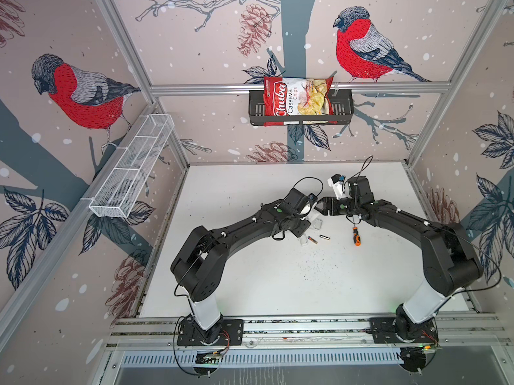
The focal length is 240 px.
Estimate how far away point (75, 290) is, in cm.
64.4
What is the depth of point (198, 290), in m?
0.458
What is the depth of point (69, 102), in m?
0.627
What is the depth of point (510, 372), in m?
0.686
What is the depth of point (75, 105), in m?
0.649
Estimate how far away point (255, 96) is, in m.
0.940
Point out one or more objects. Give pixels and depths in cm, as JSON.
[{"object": "white wire mesh shelf", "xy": [117, 194], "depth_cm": 71.8}, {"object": "red cassava chips bag", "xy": [283, 95], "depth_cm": 88.5}]
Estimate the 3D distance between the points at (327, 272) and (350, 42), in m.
0.847
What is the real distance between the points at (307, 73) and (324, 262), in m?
0.742
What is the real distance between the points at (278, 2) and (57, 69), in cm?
65.3
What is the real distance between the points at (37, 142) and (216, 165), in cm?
72.7
